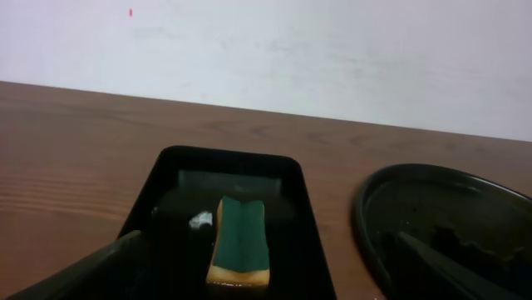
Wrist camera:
Q: Align with the black tray @ <198, 174>: left or right?
A: Left, that's it.
Q: what's the in-plane offset to the sponge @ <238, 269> from the tool tip's line
A rough figure will do.
A: Shift 0.03 meters to the left and 0.13 meters down.
Q: Along the gripper's pointing direction, would the black tray @ <198, 174> lie beyond a 0.6 meters advance?
A: No.
Q: how far forward must the claw go to be level with the sponge
A rough figure will do.
A: Approx. 0.10 meters.
